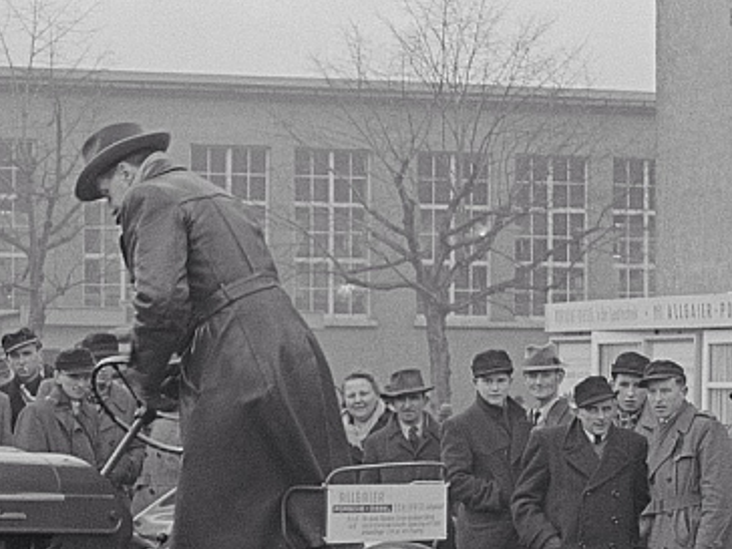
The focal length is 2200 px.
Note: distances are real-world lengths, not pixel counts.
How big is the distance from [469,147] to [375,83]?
7.37 feet

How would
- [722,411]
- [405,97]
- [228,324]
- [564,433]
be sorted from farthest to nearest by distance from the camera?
[405,97]
[722,411]
[564,433]
[228,324]

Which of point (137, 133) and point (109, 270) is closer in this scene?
point (137, 133)

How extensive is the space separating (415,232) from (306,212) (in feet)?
12.2

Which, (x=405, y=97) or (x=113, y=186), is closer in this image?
(x=113, y=186)

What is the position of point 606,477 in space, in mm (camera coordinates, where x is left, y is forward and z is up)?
(-1164, 10821, -989)

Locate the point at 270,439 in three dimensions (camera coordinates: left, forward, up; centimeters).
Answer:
(26, 609, -46)

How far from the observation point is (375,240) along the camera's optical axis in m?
39.2

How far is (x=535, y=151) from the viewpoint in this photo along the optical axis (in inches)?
1595

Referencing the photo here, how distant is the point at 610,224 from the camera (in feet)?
138

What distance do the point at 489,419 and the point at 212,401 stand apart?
5.82m

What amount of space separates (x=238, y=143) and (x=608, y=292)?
26.1 feet

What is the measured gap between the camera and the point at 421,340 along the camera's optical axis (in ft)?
142

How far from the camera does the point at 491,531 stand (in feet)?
37.6

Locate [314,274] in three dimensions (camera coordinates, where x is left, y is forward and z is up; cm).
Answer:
(96, 4117, 0)

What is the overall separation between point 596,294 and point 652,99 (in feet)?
12.8

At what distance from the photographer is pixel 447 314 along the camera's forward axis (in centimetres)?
3954

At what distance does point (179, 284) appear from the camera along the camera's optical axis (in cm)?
601

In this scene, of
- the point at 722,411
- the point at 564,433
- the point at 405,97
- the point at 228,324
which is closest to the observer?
the point at 228,324

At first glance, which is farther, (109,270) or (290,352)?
(109,270)

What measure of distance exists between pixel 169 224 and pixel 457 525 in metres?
5.95

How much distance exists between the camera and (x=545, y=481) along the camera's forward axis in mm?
11028

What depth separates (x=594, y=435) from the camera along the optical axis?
10927 mm
